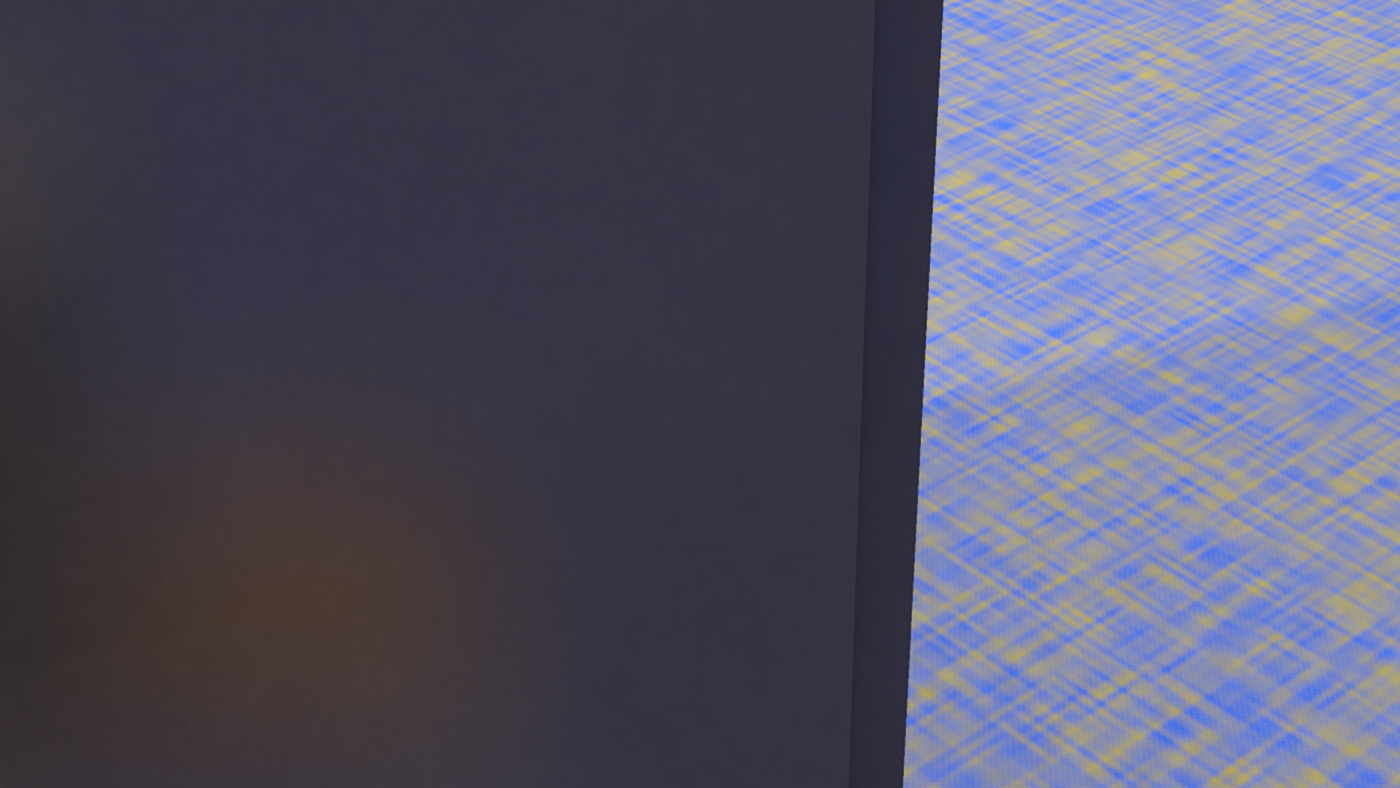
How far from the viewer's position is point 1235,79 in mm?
1160

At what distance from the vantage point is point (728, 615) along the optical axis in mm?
283

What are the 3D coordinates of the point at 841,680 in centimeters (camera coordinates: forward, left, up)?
(28.7, -1.7, -3.5)

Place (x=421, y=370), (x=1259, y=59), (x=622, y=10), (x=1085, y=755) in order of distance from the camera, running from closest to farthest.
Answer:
(x=622, y=10) < (x=421, y=370) < (x=1085, y=755) < (x=1259, y=59)

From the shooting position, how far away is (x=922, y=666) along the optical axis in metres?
0.80

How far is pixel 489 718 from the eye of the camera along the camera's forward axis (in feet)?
0.97

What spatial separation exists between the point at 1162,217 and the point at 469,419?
81.6 centimetres

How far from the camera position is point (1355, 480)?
0.88 m

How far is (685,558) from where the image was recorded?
10.95 inches

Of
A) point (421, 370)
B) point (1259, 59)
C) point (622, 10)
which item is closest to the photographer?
point (622, 10)

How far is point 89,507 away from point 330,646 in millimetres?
34

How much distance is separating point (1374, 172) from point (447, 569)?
87.6cm

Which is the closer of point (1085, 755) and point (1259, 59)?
point (1085, 755)

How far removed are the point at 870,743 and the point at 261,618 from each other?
82mm

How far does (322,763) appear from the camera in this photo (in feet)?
0.99

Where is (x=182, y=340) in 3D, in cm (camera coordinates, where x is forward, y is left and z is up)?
(26.6, 5.9, 0.6)

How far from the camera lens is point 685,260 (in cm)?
25.5

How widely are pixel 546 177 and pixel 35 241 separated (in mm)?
58

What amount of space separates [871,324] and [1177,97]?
905mm

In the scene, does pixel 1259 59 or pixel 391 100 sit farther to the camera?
pixel 1259 59

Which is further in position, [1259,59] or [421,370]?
[1259,59]

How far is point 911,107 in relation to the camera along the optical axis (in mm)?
259

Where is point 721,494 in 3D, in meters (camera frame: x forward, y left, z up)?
(0.272, -0.002, -0.012)
